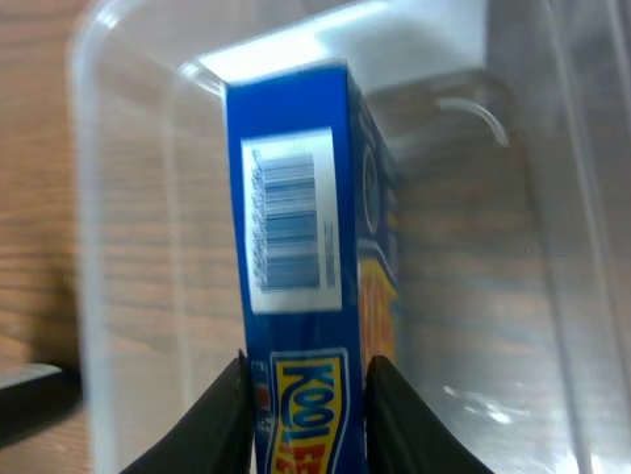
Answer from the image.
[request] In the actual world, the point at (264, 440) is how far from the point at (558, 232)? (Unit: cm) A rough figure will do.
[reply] Approximately 14 cm.
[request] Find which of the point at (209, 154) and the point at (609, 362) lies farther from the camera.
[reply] The point at (209, 154).
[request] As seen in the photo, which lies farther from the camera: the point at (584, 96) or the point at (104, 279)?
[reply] The point at (104, 279).
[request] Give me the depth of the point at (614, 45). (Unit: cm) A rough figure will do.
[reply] Approximately 16 cm.
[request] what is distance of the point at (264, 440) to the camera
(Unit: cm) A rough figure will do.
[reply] Approximately 8 cm.
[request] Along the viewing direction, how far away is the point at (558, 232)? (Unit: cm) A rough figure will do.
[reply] Approximately 16 cm.
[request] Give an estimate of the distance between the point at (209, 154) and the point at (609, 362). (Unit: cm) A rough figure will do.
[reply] Approximately 20 cm.
